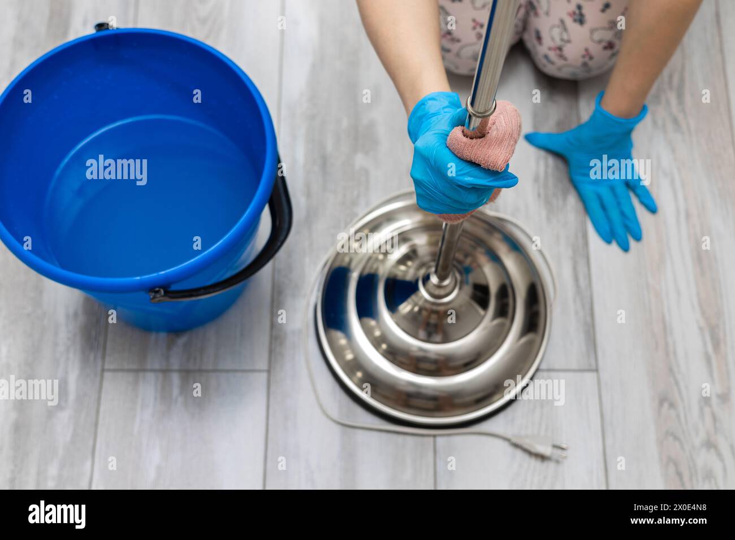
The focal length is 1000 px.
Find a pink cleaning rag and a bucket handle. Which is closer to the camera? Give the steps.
Pink cleaning rag: at (487, 146), depth ~ 88.7 cm
Bucket handle: at (256, 263), depth ~ 107.4 cm
Comparison: 88.7 < 107.4
Closer: pink cleaning rag
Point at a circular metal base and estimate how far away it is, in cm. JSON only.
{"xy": [428, 325], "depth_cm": 121.6}
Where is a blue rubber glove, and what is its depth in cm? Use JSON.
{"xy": [600, 177], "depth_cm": 129.8}
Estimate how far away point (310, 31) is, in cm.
137.0
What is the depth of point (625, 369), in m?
1.24
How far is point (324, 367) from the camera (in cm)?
123.4
